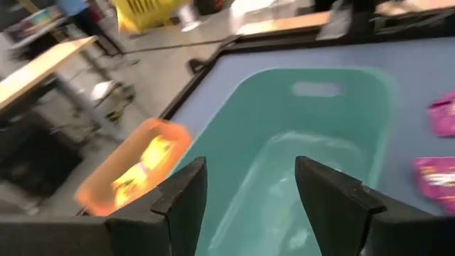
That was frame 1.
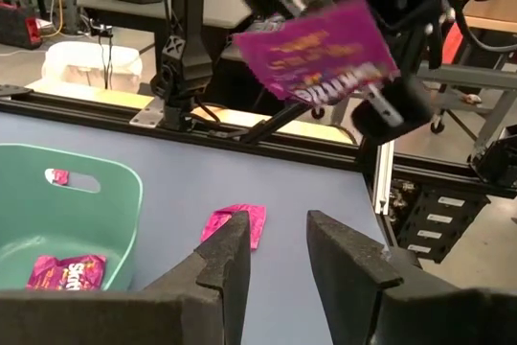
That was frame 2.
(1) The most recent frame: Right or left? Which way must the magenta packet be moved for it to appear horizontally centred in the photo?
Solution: Right
